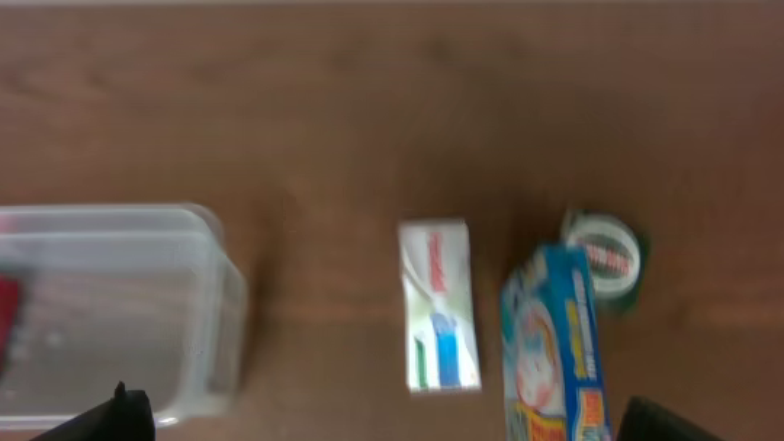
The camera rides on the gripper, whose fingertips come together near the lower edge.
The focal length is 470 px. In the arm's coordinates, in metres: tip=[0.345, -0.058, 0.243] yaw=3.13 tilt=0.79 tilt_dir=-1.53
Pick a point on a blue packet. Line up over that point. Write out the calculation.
Blue packet: at (558, 433)
Going straight down, the gripper lands at: (406, 435)
Error right in the picture: about 0.081 m
Error up in the picture: about 0.001 m
Picture right, in the arm's axes = (cos(yaw), sin(yaw)) = (cos(3.13), sin(3.13)) = (-1.000, 0.012)
Picture up, in the arm's axes = (-sin(yaw), cos(yaw)) = (-0.012, -1.000)
Move = error right * picture right + error up * picture up = 0.081 * (-1.000, 0.012) + 0.001 * (-0.012, -1.000) = (-0.081, 0.000) m
New position = tip + move = (0.345, -0.058) + (-0.081, 0.000) = (0.264, -0.058) m
Distance to move = sqrt((-0.081)^2 + 0.000^2) = 0.081 m
Lined up to begin with (within 0.02 m)? 0.081 >= 0.02, so no
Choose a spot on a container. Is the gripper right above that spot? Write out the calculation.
Container: at (125, 274)
Going straight down, the gripper lands at: (406, 435)
Error right in the picture: about -0.226 m
Error up in the picture: about 0.121 m
Picture right, in the arm's axes = (cos(yaw), sin(yaw)) = (cos(3.13), sin(3.13)) = (-1.000, 0.012)
Picture up, in the arm's axes = (-sin(yaw), cos(yaw)) = (-0.012, -1.000)
Move = error right * picture right + error up * picture up = -0.226 * (-1.000, 0.012) + 0.121 * (-0.012, -1.000) = (0.225, -0.124) m
New position = tip + move = (0.345, -0.058) + (0.225, -0.124) = (0.570, -0.182) m
Distance to move = sqrt(0.225^2 + (-0.124)^2) = 0.257 m
Lined up (within 0.02 m)? 0.257 >= 0.02, so no
